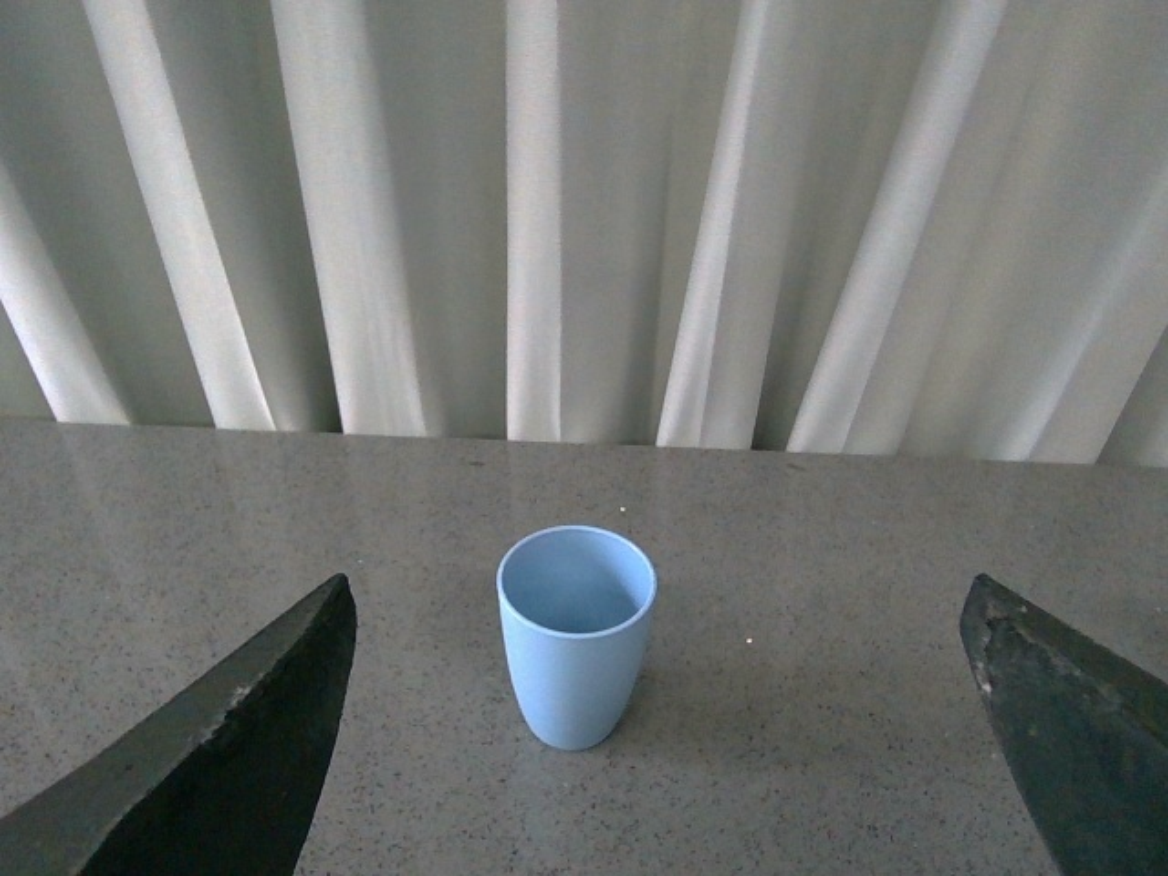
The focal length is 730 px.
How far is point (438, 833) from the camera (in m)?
0.351
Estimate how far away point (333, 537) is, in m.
0.538
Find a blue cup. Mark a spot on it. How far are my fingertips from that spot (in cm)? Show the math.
Where the fingertips would meet: pixel (646, 602), depth ≈ 10.2 cm
Blue cup: pixel (577, 584), depth ≈ 40.1 cm
Ahead = object depth − fingertip depth = 40.1 − 10.2 = 29.9 cm
Right of the fingertips ≈ -1.2 cm
Down from the fingertips ≈ 5.4 cm
Total distance = √(ahead² + right² + down²) = √(29.9² + (-1.2)² + 5.4²) = 30.4 cm
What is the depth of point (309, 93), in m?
0.492
